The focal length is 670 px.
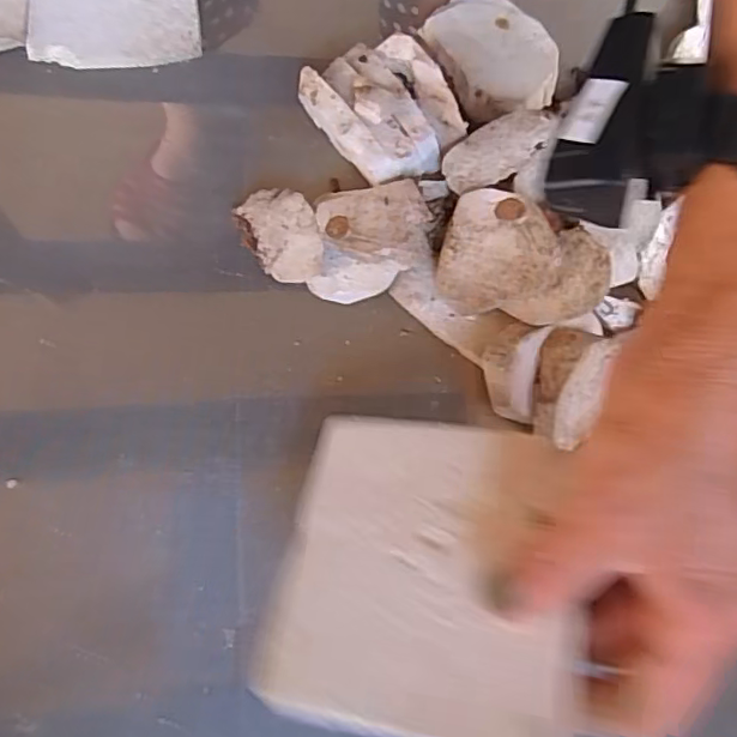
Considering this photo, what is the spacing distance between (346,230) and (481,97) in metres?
0.123

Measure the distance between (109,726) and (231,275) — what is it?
215 millimetres

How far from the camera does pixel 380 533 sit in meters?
0.282

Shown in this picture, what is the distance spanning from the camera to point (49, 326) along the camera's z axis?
354mm

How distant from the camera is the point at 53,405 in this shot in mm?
346

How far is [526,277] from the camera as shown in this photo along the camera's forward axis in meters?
0.322

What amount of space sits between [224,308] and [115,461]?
94 millimetres

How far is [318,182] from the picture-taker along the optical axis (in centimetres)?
38.9

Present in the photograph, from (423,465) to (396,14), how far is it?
483 mm

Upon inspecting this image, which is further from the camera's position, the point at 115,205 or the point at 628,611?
the point at 115,205

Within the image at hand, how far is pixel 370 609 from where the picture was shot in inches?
10.50

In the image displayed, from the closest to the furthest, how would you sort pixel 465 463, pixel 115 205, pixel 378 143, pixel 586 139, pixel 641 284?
pixel 586 139 < pixel 465 463 < pixel 378 143 < pixel 641 284 < pixel 115 205

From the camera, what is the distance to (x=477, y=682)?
0.796ft

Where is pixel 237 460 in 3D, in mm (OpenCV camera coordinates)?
(-66, 43, 348)

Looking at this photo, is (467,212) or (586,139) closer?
(586,139)

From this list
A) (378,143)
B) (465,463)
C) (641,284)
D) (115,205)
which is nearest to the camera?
(465,463)

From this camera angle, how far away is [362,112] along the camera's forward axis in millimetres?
327

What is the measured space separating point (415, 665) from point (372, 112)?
0.794 feet

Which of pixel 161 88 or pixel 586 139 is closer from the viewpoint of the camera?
pixel 586 139

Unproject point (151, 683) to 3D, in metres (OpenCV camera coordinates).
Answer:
(-0.097, 0.136, 0.328)

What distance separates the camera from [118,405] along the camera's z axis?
34.9 cm

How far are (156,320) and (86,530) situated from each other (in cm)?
10.7

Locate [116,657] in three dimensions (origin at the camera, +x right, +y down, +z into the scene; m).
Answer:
(-0.114, 0.126, 0.329)
